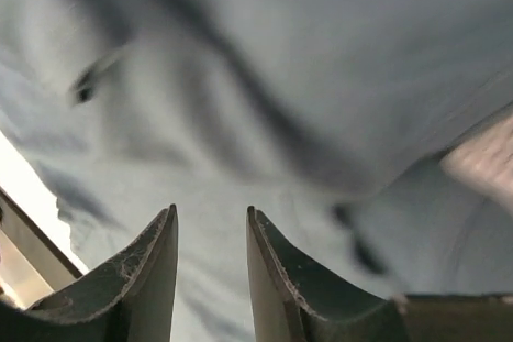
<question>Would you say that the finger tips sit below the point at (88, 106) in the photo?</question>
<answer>yes</answer>
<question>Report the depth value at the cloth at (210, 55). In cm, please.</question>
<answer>17.0</answer>
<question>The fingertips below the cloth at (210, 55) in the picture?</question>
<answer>yes</answer>
